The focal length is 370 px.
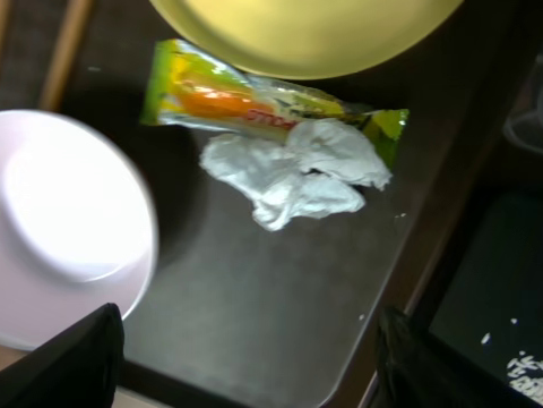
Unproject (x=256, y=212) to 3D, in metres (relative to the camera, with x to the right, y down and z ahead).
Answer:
(-0.009, 0.005, 0.203)

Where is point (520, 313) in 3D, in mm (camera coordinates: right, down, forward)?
(142, 62, 219)

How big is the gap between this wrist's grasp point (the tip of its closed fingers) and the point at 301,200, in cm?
11.0

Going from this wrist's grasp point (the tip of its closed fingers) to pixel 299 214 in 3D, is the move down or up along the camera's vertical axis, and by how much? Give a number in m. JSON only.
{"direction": "up", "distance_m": 0.028}

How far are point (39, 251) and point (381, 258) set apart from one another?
206 millimetres

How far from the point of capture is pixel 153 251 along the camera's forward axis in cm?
17.7

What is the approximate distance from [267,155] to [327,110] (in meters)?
0.038

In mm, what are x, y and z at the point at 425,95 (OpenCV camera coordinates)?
(82, -58, 201)

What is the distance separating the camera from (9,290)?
19.8 centimetres

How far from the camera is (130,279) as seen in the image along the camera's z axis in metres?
0.202

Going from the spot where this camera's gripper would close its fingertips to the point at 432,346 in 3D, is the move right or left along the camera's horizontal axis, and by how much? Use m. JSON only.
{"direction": "right", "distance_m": 0.039}

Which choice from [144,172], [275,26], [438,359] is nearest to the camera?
[438,359]

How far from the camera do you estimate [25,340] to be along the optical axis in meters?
0.185

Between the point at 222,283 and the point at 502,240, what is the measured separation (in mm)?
161

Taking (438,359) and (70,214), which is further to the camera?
(70,214)

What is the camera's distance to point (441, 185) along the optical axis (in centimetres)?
20.7

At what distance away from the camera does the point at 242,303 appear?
22.3 centimetres

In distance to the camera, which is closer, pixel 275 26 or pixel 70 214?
pixel 275 26

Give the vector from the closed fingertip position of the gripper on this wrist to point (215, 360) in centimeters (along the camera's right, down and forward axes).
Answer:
(-2.8, 6.4, 13.4)

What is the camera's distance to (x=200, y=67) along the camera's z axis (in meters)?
0.182

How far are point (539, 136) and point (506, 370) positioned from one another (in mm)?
135

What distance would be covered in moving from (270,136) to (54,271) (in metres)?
0.157

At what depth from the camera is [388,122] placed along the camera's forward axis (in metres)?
0.193

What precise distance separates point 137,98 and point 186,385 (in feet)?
0.593

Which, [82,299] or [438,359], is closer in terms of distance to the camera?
[438,359]

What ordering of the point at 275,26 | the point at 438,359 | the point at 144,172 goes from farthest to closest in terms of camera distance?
1. the point at 144,172
2. the point at 275,26
3. the point at 438,359

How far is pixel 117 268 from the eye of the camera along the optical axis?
21.1 centimetres
